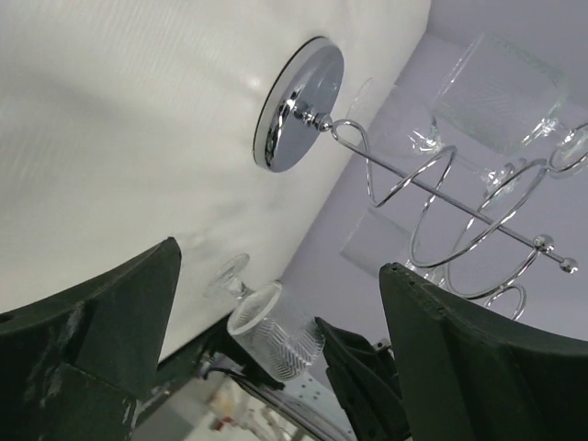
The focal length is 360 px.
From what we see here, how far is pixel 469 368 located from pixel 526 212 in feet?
2.966

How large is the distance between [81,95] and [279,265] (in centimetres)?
73.4

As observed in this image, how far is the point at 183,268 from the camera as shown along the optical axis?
1.206ft

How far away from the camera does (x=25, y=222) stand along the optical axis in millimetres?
169

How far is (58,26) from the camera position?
13.5 centimetres

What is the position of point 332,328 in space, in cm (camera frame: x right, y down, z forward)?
(3.7, 10.7, 37.3)

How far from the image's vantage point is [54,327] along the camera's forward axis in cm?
7.1

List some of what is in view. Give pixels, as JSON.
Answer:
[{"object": "glass", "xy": [277, 335]}]

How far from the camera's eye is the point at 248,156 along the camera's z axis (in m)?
0.359

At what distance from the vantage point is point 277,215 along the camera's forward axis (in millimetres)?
584

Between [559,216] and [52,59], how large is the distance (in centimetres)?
96.9

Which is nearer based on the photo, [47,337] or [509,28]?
[47,337]

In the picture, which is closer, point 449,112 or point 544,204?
point 449,112

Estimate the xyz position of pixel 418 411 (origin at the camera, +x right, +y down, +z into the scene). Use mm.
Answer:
(38, 57, 110)

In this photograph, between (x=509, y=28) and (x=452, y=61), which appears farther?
(x=452, y=61)

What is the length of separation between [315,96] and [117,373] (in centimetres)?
32.8

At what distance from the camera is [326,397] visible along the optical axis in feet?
2.208

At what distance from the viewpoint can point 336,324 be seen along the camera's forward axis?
985 mm
